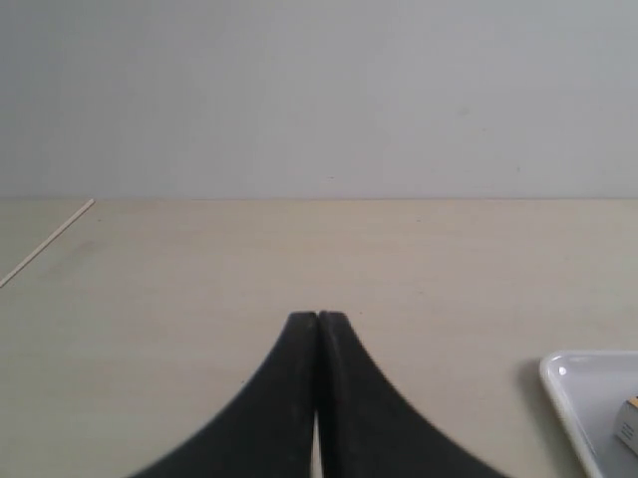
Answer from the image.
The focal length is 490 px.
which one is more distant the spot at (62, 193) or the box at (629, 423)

The spot at (62, 193) is the more distant one.

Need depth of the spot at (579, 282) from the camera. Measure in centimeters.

Somewhere near 49.1 centimeters.

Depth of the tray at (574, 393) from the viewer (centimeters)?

36.7 centimeters from the camera.

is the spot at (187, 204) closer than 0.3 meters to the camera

no

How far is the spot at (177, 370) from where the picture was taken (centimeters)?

The spot at (177, 370) sits about 40.4 centimeters away.

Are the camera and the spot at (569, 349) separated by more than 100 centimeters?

no

